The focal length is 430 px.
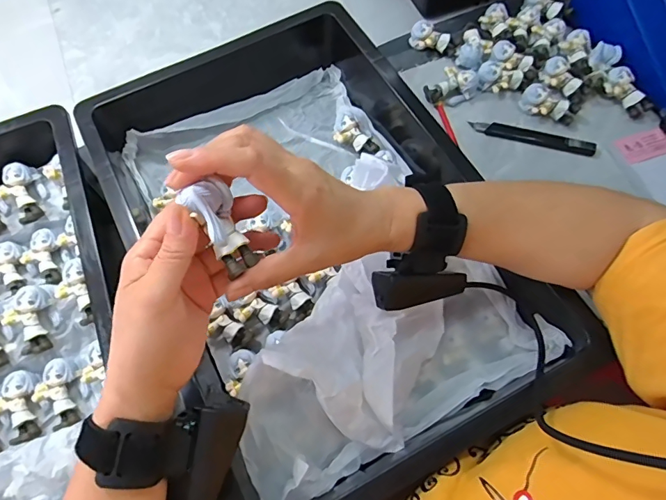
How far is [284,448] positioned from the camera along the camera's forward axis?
35.0cm

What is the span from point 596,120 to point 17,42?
751 mm

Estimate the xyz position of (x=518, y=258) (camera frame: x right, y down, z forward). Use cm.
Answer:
(13.5, 0.6, 31.8)

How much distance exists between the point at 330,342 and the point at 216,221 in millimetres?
148

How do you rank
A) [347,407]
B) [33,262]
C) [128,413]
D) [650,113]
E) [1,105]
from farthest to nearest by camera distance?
[1,105]
[650,113]
[33,262]
[347,407]
[128,413]

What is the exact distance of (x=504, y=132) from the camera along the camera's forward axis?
0.495 m

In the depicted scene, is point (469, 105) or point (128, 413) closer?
point (128, 413)

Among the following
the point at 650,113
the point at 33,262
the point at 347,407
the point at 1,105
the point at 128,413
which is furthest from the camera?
the point at 1,105

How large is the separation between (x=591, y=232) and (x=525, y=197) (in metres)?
0.050

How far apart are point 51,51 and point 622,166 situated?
71.8 cm

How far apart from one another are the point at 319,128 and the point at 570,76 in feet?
0.921

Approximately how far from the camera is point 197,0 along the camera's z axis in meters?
0.598

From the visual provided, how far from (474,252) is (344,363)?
0.419ft

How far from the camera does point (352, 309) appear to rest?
1.197ft

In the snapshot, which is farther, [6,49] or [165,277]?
[6,49]

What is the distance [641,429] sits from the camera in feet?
0.819

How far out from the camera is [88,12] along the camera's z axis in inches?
23.27

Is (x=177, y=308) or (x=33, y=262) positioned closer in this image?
(x=177, y=308)

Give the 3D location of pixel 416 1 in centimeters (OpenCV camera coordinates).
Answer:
(11.1, -33.2, 57.7)

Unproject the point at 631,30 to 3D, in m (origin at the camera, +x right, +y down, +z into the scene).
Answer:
(0.313, -0.230, 0.467)

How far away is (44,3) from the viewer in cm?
60.4

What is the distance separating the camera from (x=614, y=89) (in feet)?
1.562

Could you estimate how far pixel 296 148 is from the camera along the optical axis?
1.629 ft
